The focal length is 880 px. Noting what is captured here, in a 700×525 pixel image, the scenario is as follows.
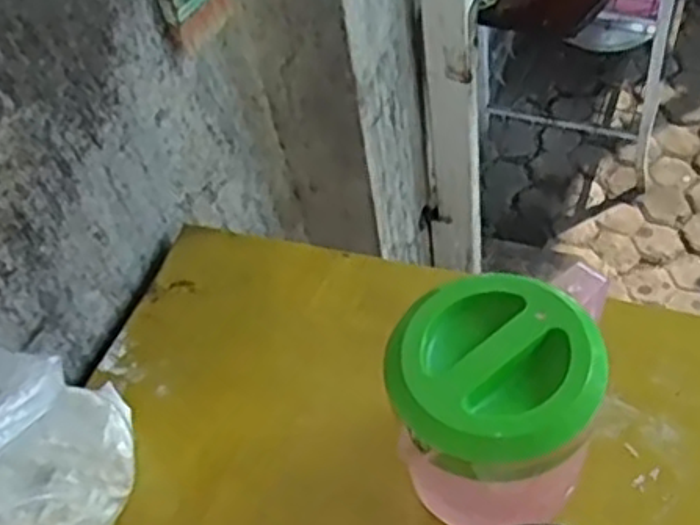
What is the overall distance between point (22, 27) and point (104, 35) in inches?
3.53

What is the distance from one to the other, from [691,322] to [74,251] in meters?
0.508

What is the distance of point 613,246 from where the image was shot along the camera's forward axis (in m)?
1.703

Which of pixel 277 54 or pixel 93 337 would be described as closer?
pixel 93 337

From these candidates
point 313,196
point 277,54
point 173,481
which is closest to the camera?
point 173,481

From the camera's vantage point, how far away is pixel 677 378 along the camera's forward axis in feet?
2.166

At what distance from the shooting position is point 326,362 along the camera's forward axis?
71.4 centimetres

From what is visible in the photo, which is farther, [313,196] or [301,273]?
[313,196]

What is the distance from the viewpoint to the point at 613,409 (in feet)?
2.167

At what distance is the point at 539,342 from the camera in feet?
1.787

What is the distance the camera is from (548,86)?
6.491 feet

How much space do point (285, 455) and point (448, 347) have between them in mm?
197

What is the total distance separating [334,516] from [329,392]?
0.098 metres

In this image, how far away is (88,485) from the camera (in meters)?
0.650

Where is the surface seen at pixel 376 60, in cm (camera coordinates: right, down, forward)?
(3.4, -22.7, 100.3)

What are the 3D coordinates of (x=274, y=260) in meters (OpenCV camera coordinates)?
(-0.062, -0.001, 0.788)

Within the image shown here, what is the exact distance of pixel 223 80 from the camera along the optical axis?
919mm

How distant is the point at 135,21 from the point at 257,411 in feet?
1.117

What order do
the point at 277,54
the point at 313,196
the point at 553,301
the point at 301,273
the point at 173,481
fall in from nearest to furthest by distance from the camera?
the point at 553,301 → the point at 173,481 → the point at 301,273 → the point at 277,54 → the point at 313,196

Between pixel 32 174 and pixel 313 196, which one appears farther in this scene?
pixel 313 196

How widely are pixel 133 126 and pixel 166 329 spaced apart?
0.179m

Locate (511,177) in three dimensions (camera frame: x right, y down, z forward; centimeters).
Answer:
(35.2, -18.3, 187.3)

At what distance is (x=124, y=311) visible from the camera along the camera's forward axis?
83.2 centimetres
